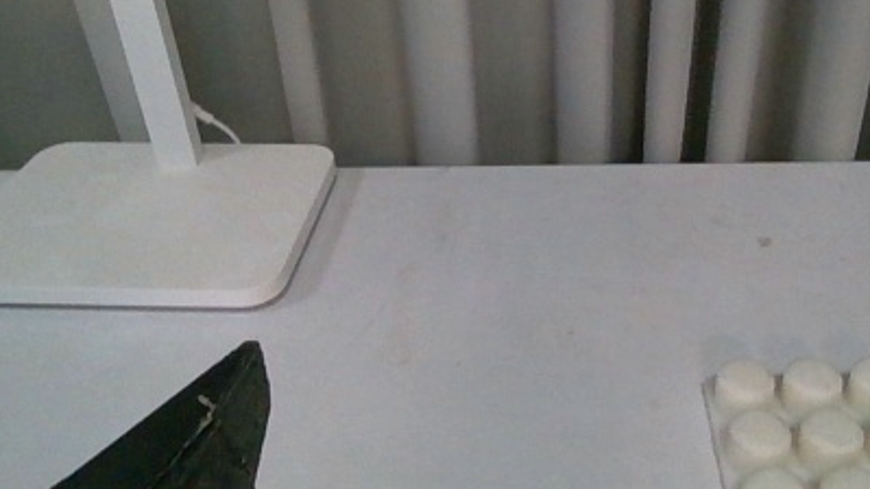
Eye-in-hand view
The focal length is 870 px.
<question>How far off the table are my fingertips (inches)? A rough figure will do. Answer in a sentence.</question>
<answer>The tool tip's height over the table is 9 in.</answer>
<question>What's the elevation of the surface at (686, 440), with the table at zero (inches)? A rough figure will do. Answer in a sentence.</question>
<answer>The surface at (686, 440) is 0 in above the table.</answer>
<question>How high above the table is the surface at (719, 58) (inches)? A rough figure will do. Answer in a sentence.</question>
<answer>The surface at (719, 58) is 3 in above the table.</answer>
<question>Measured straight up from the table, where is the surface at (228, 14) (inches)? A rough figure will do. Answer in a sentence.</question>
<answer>The surface at (228, 14) is 4 in above the table.</answer>
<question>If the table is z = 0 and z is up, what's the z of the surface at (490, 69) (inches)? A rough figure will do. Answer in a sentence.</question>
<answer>The surface at (490, 69) is 2 in above the table.</answer>
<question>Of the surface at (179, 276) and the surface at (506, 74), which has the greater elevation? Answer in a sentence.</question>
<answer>The one that's higher is the surface at (506, 74).</answer>
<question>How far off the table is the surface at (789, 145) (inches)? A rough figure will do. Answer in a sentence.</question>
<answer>Measured up from the table, the surface at (789, 145) is at 0 in.</answer>
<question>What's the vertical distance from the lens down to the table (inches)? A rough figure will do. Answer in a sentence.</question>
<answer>The lens's height over the table is 12 in.</answer>
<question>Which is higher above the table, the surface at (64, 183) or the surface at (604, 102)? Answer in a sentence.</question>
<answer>The one that's higher is the surface at (604, 102).</answer>
